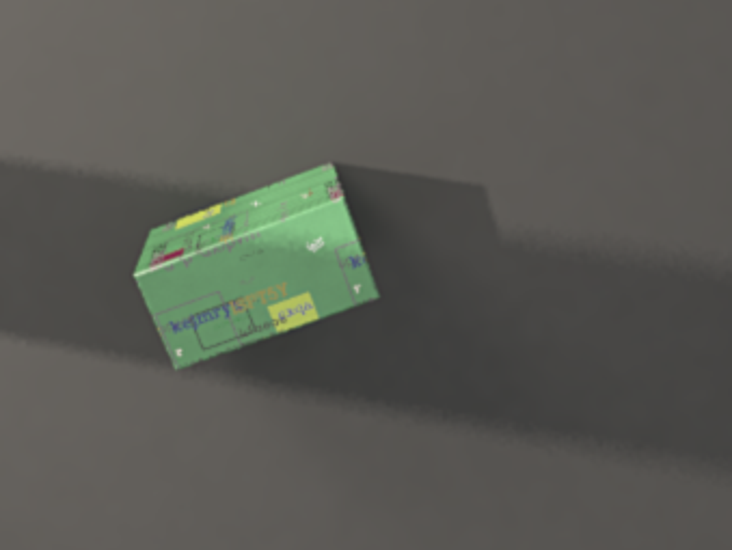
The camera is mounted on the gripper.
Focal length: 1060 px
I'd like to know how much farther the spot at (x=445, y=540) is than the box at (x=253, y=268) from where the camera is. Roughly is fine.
12 centimetres

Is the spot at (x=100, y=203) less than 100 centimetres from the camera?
yes

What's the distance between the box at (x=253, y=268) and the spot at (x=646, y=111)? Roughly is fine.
19 centimetres

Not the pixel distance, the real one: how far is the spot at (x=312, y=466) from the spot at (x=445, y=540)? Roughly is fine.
8 centimetres

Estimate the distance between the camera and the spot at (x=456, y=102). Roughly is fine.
46 centimetres

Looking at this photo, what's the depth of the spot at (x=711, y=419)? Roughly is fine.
52 centimetres

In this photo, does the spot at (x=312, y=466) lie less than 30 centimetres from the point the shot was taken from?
no

